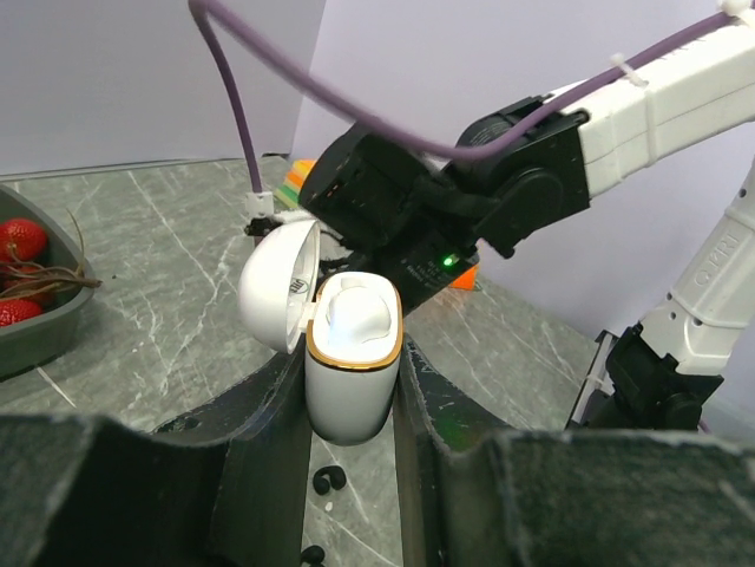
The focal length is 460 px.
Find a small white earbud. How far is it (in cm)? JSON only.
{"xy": [358, 312], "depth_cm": 12.0}
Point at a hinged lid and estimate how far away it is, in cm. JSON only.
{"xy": [278, 277], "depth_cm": 13.1}
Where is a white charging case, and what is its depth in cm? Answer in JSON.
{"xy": [349, 378], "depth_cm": 11.1}
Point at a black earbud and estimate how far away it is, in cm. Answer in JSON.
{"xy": [321, 484], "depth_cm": 36.1}
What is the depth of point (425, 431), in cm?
7.4
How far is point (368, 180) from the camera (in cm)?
26.4
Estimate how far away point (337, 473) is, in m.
0.374
